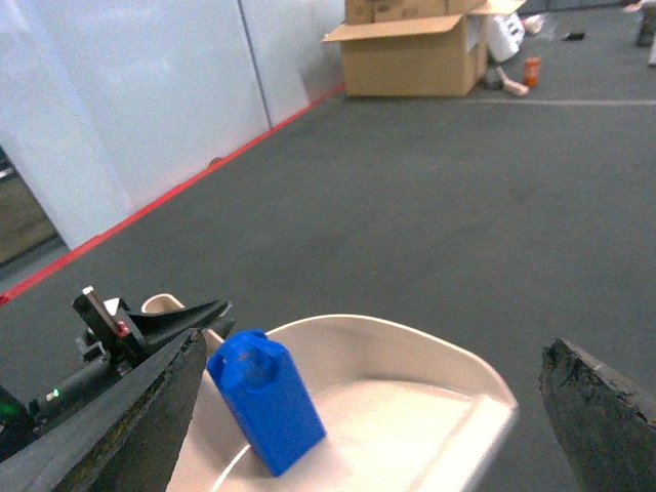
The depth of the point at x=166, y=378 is 82 mm.
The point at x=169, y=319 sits 340 mm from the camera.
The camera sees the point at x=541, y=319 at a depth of 559 mm.
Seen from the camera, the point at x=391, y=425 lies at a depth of 283 mm.
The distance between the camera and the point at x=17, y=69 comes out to 826 mm.
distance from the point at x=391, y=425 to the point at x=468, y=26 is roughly 1384 mm
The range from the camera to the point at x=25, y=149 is 788 mm.
